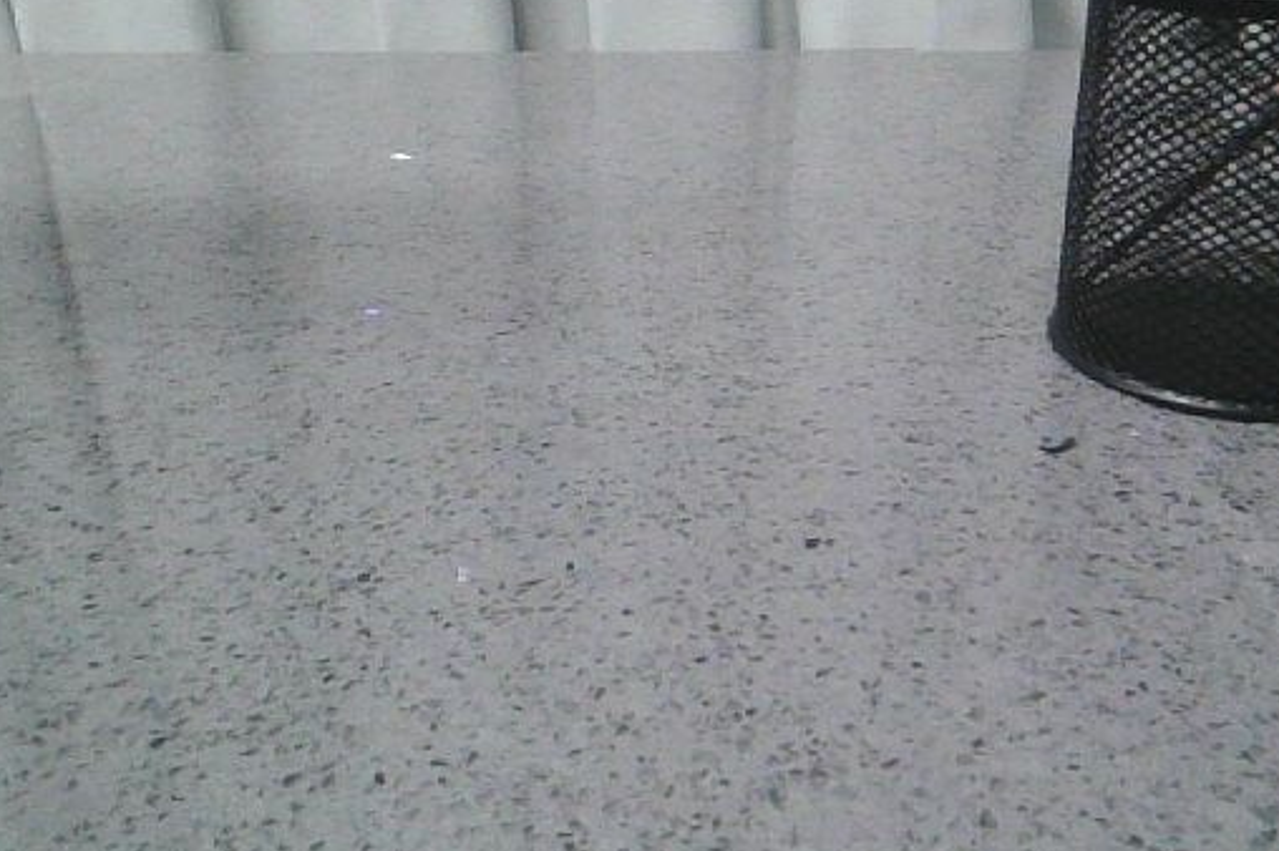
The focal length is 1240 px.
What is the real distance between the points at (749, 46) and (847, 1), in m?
0.06
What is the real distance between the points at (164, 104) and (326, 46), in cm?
9.2
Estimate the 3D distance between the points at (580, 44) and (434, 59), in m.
0.09
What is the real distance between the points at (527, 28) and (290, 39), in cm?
13.4
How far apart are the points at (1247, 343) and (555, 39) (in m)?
0.52
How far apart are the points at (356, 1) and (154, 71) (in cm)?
11.4
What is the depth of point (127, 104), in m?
0.68
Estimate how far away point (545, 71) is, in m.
0.72
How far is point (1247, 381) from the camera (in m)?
0.28
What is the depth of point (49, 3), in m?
0.66
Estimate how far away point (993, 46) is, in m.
0.67
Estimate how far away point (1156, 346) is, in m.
0.29
